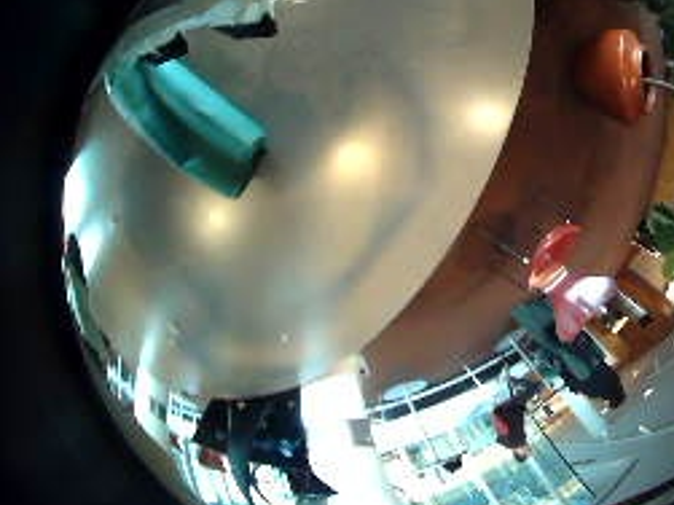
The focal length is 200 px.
Q: Which is further off, the surface at (x=449, y=52) or the surface at (x=473, y=382)?
A: surface at (x=473, y=382)
Q: Which is further off, the surface at (x=320, y=108) or the surface at (x=248, y=226)?
A: surface at (x=248, y=226)
Q: Which is further off, the surface at (x=516, y=350) or the surface at (x=516, y=76)?
A: surface at (x=516, y=350)
